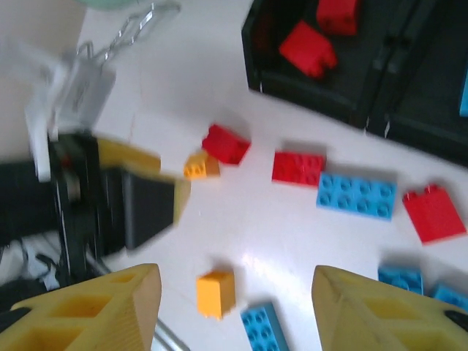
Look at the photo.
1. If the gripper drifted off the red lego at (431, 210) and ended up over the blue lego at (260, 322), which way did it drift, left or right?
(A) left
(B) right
(A)
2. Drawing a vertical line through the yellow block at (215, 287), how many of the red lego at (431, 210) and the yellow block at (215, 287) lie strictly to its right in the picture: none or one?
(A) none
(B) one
(B)
